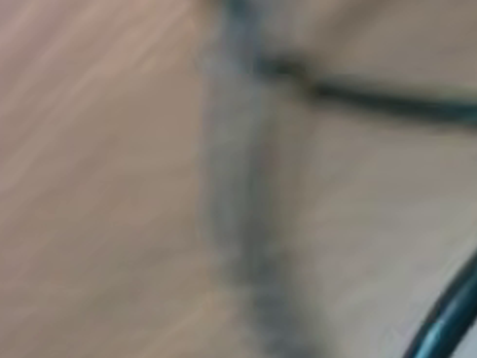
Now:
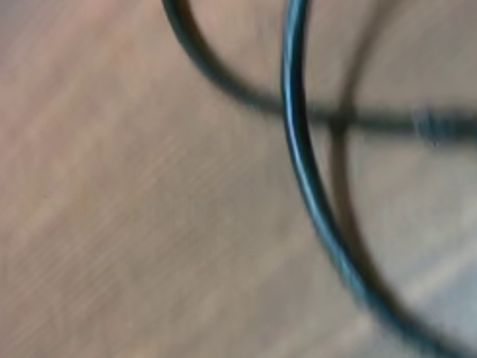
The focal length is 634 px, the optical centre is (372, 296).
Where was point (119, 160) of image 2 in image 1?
[28, 211]
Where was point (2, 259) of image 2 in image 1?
out of view
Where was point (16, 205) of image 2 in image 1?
out of view
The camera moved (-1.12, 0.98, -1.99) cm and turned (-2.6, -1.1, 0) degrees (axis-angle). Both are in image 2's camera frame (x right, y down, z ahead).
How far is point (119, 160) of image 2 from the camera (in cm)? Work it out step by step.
Same point in image 1: (28, 211)
Lens distortion: small
Corrected for the turn = (28, 211) rotated by (2.6, 1.1, 0) degrees = (41, 183)
Parallax in x = 41 - 119 = -78 px
Pixels from centre = 41 - 372 = -331 px
Depth = (focal length * move right - pixels from centre * move ahead) / parallax = (634 * (-1.12) - (-331) * (-1.99)) / (-78) = (-710.08 - 658.69) / (-78) = -1368.77 / (-78) = 17.5 cm
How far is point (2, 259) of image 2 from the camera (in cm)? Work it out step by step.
Same point in image 1: out of view, so can't triangulate
Estimated depth: about 19.3 cm
